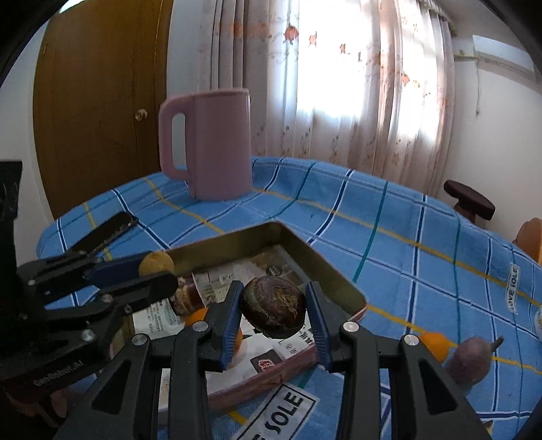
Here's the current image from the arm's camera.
Checking the dark purple fruit at pixel x=274, y=311 against the spot at x=224, y=231, the farther from the camera turns out to be the spot at x=224, y=231.
Comparing how far the spot at x=119, y=133 and the spot at x=384, y=195 are from the camera, the nearer is the spot at x=384, y=195.
The spot at x=240, y=136 has a depth from the camera of 350 mm.
